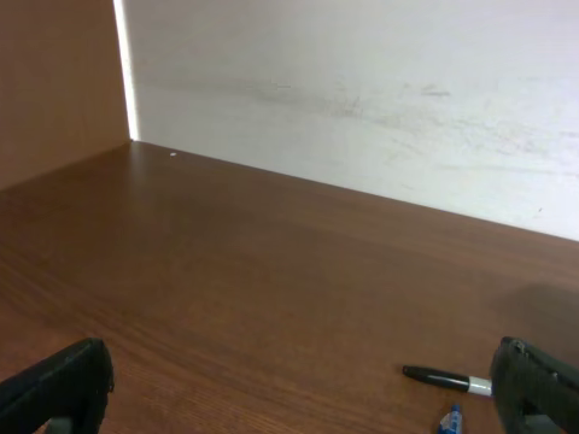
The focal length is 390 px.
Of the white wall @ [426, 110] and the marker @ [446, 380], the one farther from the camera is the white wall.
The camera depth at pixel [362, 59] is 0.551 m.
For pixel [30, 84] versus pixel [40, 336], closer to the camera is pixel [40, 336].
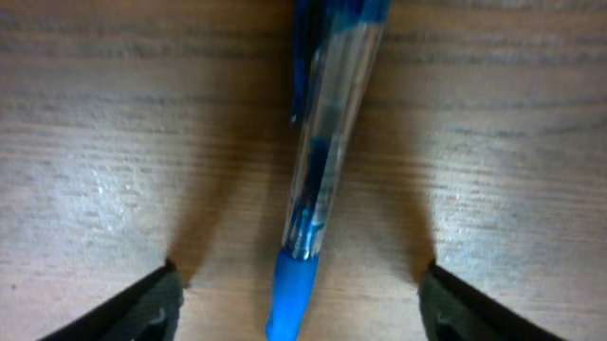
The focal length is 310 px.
The camera depth at the blue pen @ [319, 160] is 0.067 m.
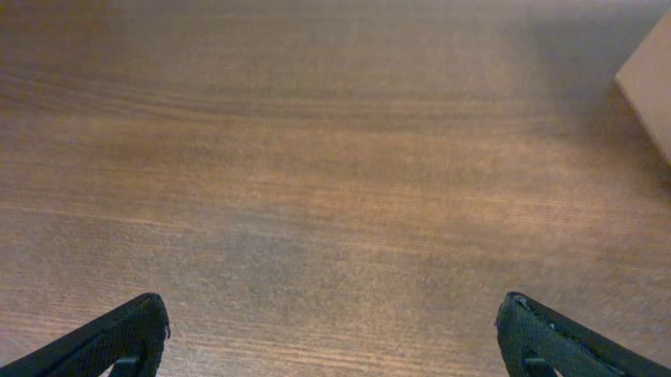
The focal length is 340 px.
The camera depth at the table @ [314, 189] is 0.250 m.
